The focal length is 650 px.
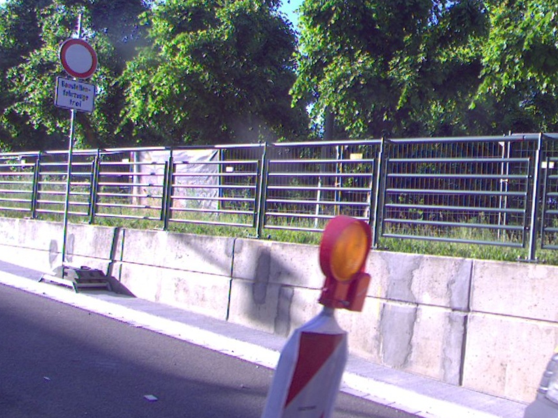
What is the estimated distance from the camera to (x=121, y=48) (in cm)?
2547

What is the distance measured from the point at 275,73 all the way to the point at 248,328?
12487 millimetres

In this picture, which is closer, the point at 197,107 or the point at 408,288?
the point at 408,288

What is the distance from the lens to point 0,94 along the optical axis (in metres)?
30.6

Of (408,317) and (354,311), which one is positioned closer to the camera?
(408,317)

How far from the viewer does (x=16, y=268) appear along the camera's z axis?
1266 centimetres

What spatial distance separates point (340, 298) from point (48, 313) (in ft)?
13.1

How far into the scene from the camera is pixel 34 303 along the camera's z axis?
9815 mm

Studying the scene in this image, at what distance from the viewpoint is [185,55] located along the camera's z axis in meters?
19.1

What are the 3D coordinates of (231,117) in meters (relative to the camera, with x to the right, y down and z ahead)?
(-1.35, -2.70, 20.78)

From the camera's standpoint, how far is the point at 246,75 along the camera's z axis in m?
21.4

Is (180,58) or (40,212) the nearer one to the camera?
(40,212)

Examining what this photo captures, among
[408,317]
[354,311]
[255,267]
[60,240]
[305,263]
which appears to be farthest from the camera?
[60,240]

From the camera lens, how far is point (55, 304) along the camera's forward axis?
32.6 ft

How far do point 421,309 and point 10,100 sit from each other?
27.2m

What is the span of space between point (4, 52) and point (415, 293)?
27851 millimetres

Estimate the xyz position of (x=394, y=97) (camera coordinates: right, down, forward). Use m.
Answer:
(2.80, -2.60, 15.47)

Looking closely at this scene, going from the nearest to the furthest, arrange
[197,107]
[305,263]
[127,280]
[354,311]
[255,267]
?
[354,311] < [305,263] < [255,267] < [127,280] < [197,107]

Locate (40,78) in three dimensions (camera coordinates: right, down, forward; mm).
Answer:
(-8461, -4555, 26212)

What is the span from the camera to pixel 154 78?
1915 cm

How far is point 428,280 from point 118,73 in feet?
72.5

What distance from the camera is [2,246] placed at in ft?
43.7

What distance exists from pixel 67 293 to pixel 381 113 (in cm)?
941
